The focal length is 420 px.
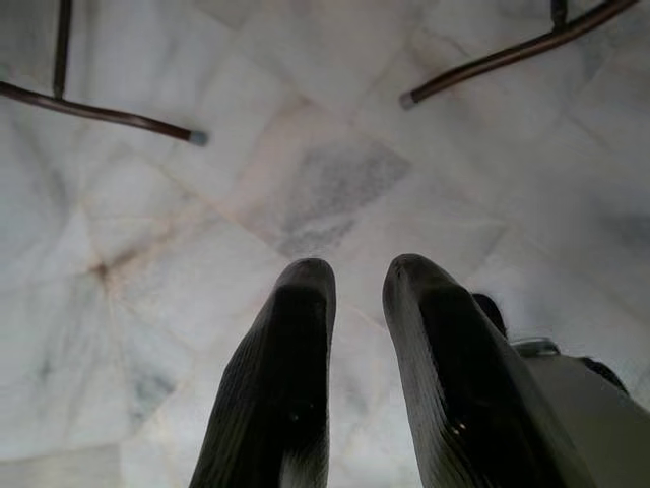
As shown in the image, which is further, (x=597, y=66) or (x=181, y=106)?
(x=181, y=106)

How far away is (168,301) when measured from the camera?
2.432ft

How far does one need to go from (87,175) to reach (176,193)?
20.5 cm

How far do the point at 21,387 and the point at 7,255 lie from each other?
265 mm

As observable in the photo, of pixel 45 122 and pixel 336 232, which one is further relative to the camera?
pixel 45 122

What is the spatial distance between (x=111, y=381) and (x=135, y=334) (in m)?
0.099

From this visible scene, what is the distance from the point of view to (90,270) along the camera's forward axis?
2.585 ft

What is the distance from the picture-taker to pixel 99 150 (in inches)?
32.18

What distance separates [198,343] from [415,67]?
2.002 feet

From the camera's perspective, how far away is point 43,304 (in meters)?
0.805

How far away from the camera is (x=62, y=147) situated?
83.3 cm

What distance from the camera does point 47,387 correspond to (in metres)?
0.788

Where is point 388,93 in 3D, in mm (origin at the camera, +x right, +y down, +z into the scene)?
(103, -263, 711)

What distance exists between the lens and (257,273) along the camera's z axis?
0.711m

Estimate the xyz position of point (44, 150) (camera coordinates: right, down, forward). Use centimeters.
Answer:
(-58.5, -19.4, 84.0)

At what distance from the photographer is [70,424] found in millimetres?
771

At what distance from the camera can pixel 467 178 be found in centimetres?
65.8

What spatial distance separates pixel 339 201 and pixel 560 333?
394 mm

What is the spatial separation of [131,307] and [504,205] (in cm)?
67.2

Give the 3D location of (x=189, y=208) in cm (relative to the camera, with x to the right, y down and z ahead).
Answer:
(-25.6, -6.7, 75.6)
